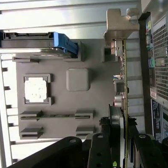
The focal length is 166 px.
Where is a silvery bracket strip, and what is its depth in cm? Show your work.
Pixel: (117, 25)
Endpoints: (107, 27), (139, 26)
Span in pixels = √((139 − 107)² + (27 − 26)²) = 32 px
True span ≈ 2.4 cm
Depth = focal length × true span ÷ span in pixels = 166 × 2.4 ÷ 32 = 12.4 cm
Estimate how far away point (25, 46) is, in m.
0.194
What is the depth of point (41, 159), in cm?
8.1
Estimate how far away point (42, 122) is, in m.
0.347
